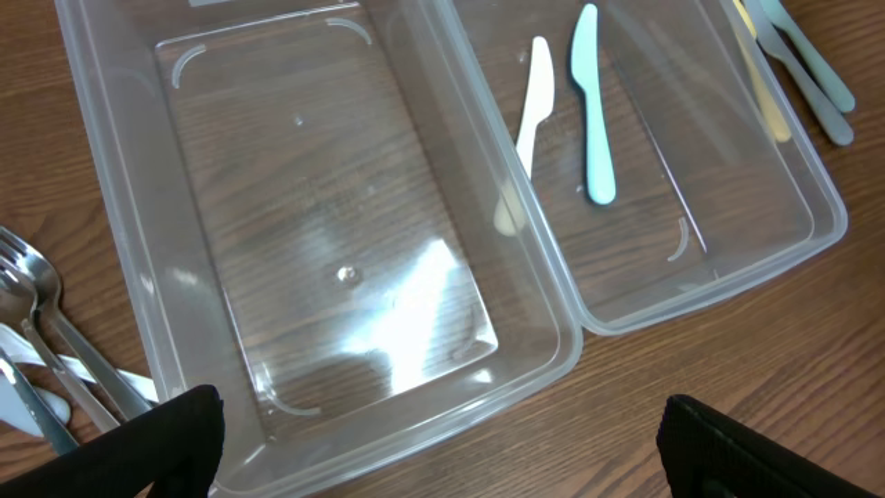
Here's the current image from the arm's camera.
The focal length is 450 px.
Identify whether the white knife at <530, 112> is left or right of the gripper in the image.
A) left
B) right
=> B)
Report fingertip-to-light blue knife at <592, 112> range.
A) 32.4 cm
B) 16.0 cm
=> A)
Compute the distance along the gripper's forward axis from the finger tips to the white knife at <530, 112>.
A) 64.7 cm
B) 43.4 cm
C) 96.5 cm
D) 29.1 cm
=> D)
